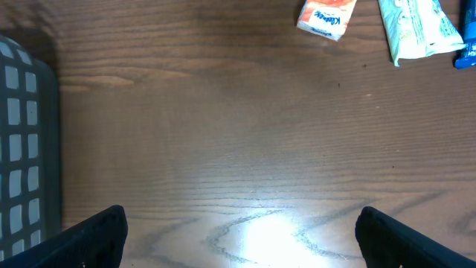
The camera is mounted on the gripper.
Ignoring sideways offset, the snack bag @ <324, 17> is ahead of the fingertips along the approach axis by 23 cm.
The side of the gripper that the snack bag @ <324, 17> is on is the right.
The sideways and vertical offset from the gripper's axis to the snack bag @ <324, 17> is 9 cm right and 7 cm up.
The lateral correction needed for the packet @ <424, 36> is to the right.
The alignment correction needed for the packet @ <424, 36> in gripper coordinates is 21 cm right and 5 cm up.
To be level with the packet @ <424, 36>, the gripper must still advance 22 cm.
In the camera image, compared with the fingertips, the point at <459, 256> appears lower.
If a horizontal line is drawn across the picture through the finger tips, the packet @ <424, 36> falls above it.
